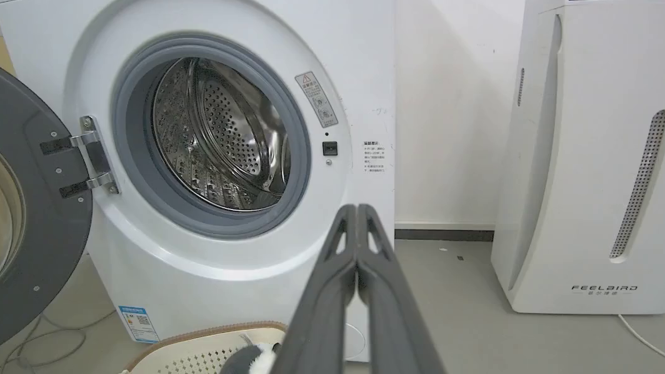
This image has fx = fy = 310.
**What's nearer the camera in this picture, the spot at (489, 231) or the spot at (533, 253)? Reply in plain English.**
That's the spot at (533, 253).

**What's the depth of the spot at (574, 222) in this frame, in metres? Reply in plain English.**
The depth is 0.576 m.

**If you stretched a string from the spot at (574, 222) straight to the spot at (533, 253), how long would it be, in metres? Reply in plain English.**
They're about 0.106 m apart.

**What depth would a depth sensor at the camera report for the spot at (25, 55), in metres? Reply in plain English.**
Its depth is about 0.491 m.

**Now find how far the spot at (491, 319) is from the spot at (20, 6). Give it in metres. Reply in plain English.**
Straight line: 1.079 m.

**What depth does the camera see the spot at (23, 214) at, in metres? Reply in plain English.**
0.463 m.

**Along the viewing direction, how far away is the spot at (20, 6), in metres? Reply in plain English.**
Roughly 0.467 m.

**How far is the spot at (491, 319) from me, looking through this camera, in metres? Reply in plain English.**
About 0.720 m from the camera.

